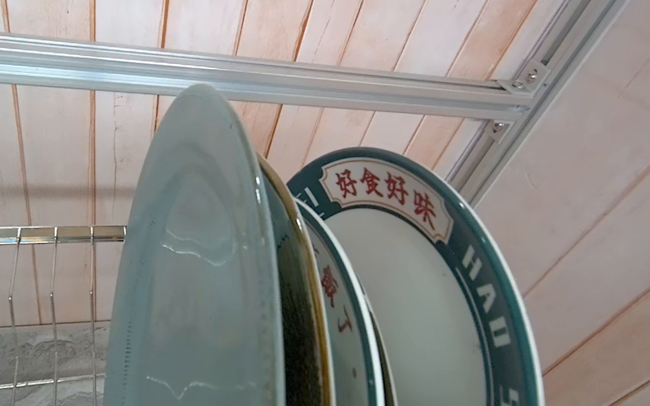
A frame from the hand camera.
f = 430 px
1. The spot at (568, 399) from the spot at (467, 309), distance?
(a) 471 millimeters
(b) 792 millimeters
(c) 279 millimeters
a
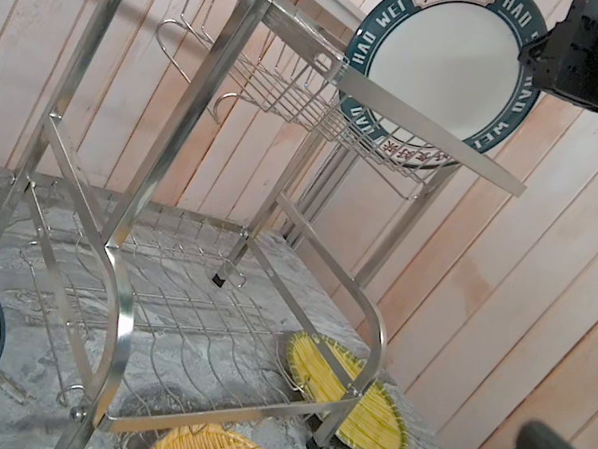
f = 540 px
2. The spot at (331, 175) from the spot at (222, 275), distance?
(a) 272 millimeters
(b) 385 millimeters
b
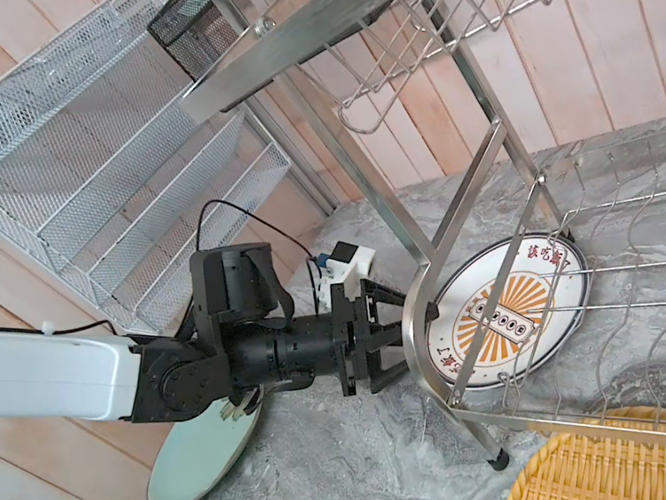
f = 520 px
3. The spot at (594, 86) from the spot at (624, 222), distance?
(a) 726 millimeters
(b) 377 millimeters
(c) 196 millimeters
c
